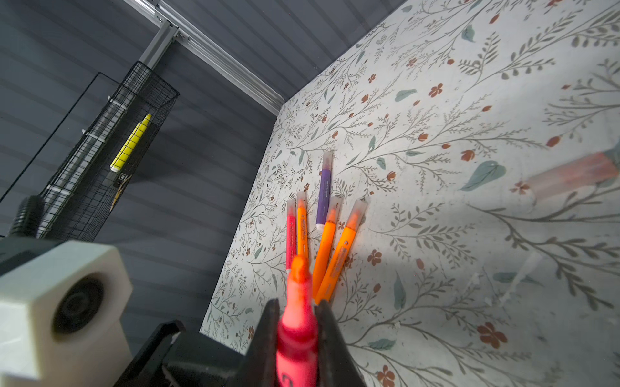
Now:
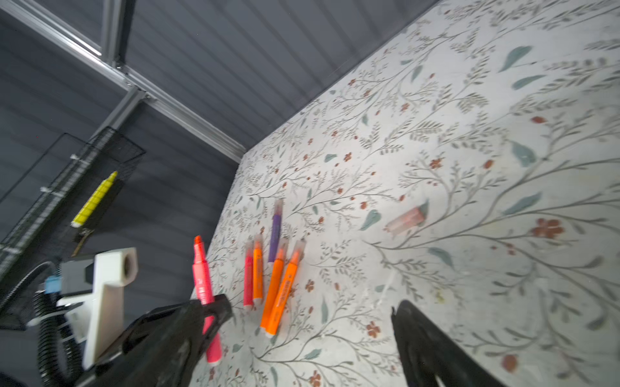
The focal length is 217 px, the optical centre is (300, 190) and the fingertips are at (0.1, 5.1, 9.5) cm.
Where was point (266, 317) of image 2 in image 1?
[315, 286]
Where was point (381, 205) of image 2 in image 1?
[506, 154]
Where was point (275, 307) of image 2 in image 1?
[326, 276]
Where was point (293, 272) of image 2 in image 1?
[350, 238]
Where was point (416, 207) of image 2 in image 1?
[593, 155]
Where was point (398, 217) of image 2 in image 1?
[548, 171]
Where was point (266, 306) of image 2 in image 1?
[314, 274]
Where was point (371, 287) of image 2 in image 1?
[485, 273]
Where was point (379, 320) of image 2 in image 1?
[504, 323]
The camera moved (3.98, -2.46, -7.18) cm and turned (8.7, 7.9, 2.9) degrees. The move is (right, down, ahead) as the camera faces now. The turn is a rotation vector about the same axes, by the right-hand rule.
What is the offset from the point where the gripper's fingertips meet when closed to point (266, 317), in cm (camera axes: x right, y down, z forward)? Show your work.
Same point in image 1: (315, 286)
Lens distortion: small
Without the rotation = (315, 286) rotated by (-8.7, -7.9, -2.9) degrees = (291, 328)
Shift in x = 291 - 266 = 25 px
Pixels from centre = 291 - 300 = -9 px
Depth = (focal length * move right - pixels from centre * move ahead) / shift = (217 * 3.98 - (-9) * (-7.18)) / 25 = (863.66 - 64.62) / 25 = 799.04 / 25 = 32.0 cm
Right of the camera ≈ -5.0 cm
Down from the camera ≈ 17.5 cm
From the fingertips = (right, down, depth) - fingertips = (-5.0, 17.5, 32.0) - (0.1, 5.1, 9.5) = (-5.1, 12.4, 22.5) cm
Would closing now pinch that exact spot? no
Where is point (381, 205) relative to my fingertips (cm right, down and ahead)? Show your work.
Same point in image 1: (506, 154)
Lens distortion: small
Without the rotation = (506, 154) rotated by (-8.7, -7.9, -2.9) degrees = (452, 181)
Shift in x = 452 - 381 = 71 px
Pixels from centre = 452 - 300 = 152 px
Depth = (focal length * move right - pixels from centre * move ahead) / shift = (217 * 3.98 - 152 * (-7.18)) / 71 = (863.66 - (-1091.36)) / 71 = 1955.02 / 71 = 27.5 cm
Right of the camera = (x - centre x) * depth / focal length = (381 - 300) * 27.5 / 217 = 10.3 cm
Down from the camera = (y - centre y) * depth / focal length = (205 - 190) * 27.5 / 217 = 1.9 cm
From the fingertips = (right, down, depth) - fingertips = (10.3, 1.9, 27.5) - (0.1, 5.1, 9.5) = (10.2, -3.2, 18.0) cm
Would closing now pinch that exact spot? no
